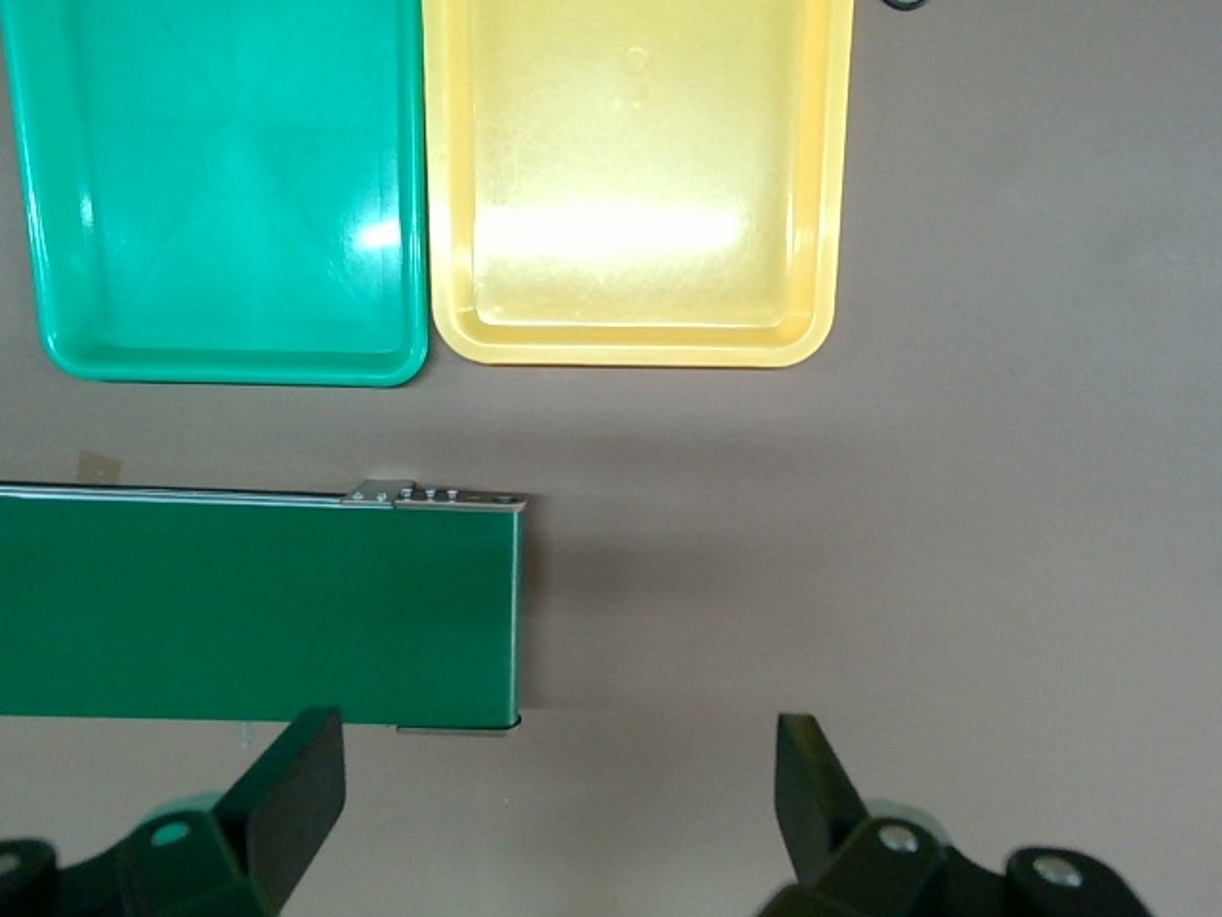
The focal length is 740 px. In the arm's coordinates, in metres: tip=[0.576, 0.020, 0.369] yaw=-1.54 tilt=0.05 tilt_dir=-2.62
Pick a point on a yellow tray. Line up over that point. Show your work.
Yellow tray: pixel (638, 153)
Where the gripper would land: (584, 464)
Gap right in the image ≈ 0.041 m
Gap up in the image ≈ 0.211 m
Image right, in the arm's axes = (cos(yaw), sin(yaw)) = (cos(-1.54), sin(-1.54)) = (0.031, -1.000)
Image up, in the arm's axes = (-sin(yaw), cos(yaw)) = (1.000, 0.031)
Move = gap right × image right + gap up × image up = 0.041 × (0.031, -1.000) + 0.211 × (1.000, 0.031) = (0.212, -0.034) m
New position = tip + move = (0.576, 0.020) + (0.212, -0.034) = (0.788, -0.014) m
Distance to move = √(0.212² + (-0.034)²) = 0.215 m
Lined up before moving (within 0.02 m)? 0.215 ≥ 0.02, so no
